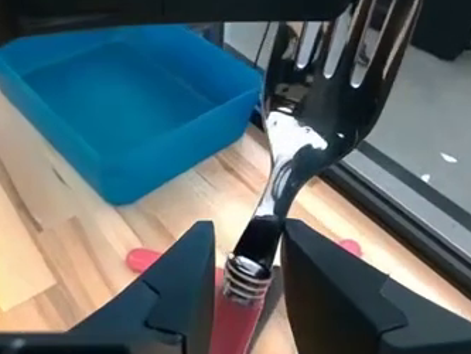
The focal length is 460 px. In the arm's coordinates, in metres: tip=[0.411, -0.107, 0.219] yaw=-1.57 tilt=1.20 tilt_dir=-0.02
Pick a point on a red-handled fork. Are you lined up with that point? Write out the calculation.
Red-handled fork: pixel (286, 170)
Spot straight below the gripper: (253, 236)
Offset right in the picture ≈ 0.008 m
Offset up in the picture ≈ 0.010 m
Picture right, in the arm's axes = (cos(yaw), sin(yaw)) = (cos(-1.57), sin(-1.57)) = (0.001, -1.000)
Picture up, in the arm's axes = (-sin(yaw), cos(yaw)) = (1.000, 0.001)
Move = offset right × picture right + offset up × picture up = 0.008 × (0.001, -1.000) + 0.010 × (1.000, 0.001) = (0.010, -0.008) m
New position = tip + move = (0.411, -0.107) + (0.010, -0.008) = (0.421, -0.115) m
Length of the move = √(0.010² + (-0.008)²) = 0.013 m
Lined up (within 0.02 m)? 0.013 < 0.02, so yes
